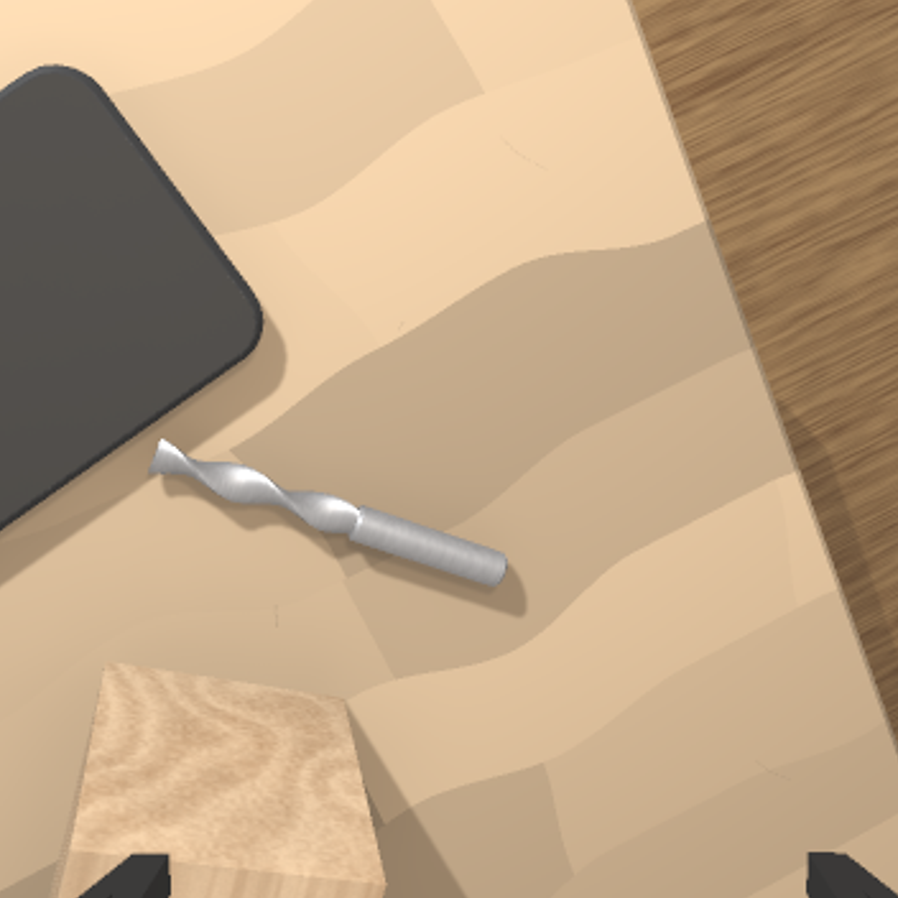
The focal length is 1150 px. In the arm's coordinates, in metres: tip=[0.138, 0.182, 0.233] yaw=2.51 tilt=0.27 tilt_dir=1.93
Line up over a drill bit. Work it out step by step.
Drill bit: pixel (340, 516)
Spot straight below the gripper: (345, 485)
Error right in the picture ≈ -0.002 m
Error up in the picture ≈ -0.006 m
Picture right, in the arm's axes = (cos(yaw), sin(yaw)) = (cos(2.51), sin(2.51)) = (-0.807, 0.590)
Picture up, in the arm's axes = (-sin(yaw), cos(yaw)) = (-0.590, -0.807)
Move = error right × picture right + error up × picture up = -0.002 × (-0.807, 0.590) + (-0.006) × (-0.590, -0.807) = (0.005, 0.004) m
Goal = tip + move = (0.138, 0.182) + (0.005, 0.004) = (0.143, 0.186) m
Distance to move = √(0.005² + 0.004²) = 0.006 m
Lined up already (within 0.02 m)? 0.006 < 0.02, so yes
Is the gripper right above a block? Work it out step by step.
Block: pixel (233, 843)
Spot straight below the gripper: (345, 485)
Error right in the picture ≈ -0.031 m
Error up in the picture ≈ -0.050 m
Picture right, in the arm's axes = (cos(yaw), sin(yaw)) = (cos(2.51), sin(2.51)) = (-0.807, 0.590)
Picture up, in the arm's axes = (-sin(yaw), cos(yaw)) = (-0.590, -0.807)
Move = error right × picture right + error up × picture up = -0.031 × (-0.807, 0.590) + (-0.050) × (-0.590, -0.807) = (0.055, 0.022) m
Goal = tip + move = (0.138, 0.182) + (0.055, 0.022) = (0.193, 0.204) m
Distance to move = √(0.055² + 0.022²) = 0.059 m
Lined up (within 0.02 m)? 0.059 ≥ 0.02, so no
